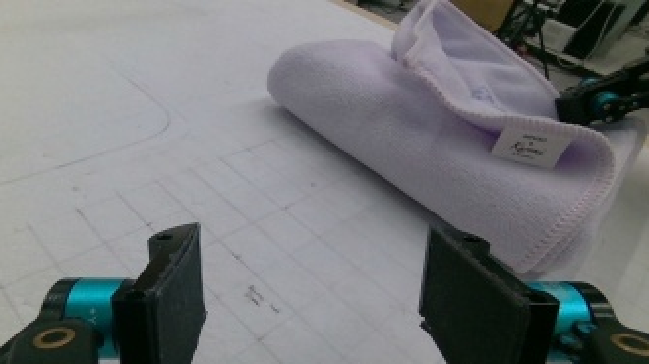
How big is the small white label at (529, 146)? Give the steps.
Actual size ≈ 2.8 cm
Opposite edges: (498, 140), (561, 153)
Apparent size = √((561 − 498)² + (153 − 140)²) = 64 px
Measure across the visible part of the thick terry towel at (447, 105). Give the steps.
Actual size ≈ 16.7 cm
Opposite edges: (357, 42), (602, 214)
Apparent size = √((602 − 357)² + (214 − 42)²) = 299 px
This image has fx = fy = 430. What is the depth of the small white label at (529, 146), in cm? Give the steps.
Distance from the camera = focal length × actual size / apparent size = 430 × 2.8 / 64 = 18.8 cm
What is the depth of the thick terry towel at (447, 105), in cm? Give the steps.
Distance from the camera = focal length × actual size / apparent size = 430 × 16.7 / 299 = 24.0 cm
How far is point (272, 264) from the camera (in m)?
0.179
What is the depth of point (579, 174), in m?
0.189
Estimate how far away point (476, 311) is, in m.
0.080
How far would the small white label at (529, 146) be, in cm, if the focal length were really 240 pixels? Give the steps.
Distance from the camera = focal length × actual size / apparent size = 240 × 2.8 / 64 = 10.5 cm
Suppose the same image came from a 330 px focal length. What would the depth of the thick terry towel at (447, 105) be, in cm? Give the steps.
Distance from the camera = focal length × actual size / apparent size = 330 × 16.7 / 299 = 18.4 cm
